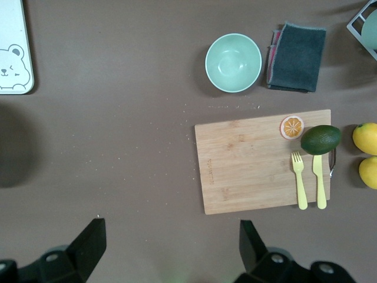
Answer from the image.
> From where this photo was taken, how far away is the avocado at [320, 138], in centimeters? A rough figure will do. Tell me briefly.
The avocado at [320, 138] lies at roughly 50 cm from the camera.
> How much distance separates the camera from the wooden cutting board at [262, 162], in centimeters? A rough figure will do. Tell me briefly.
The wooden cutting board at [262, 162] sits 56 cm from the camera.
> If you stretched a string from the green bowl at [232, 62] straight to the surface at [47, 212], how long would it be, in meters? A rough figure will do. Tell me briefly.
The distance separating the green bowl at [232, 62] and the surface at [47, 212] is roughly 0.62 m.
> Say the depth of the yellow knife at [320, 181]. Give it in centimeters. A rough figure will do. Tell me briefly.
From where the picture was taken, the yellow knife at [320, 181] is about 57 cm away.
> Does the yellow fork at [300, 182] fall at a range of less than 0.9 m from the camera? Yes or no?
Yes.
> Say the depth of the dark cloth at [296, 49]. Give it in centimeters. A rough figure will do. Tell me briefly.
The dark cloth at [296, 49] sits 51 cm from the camera.
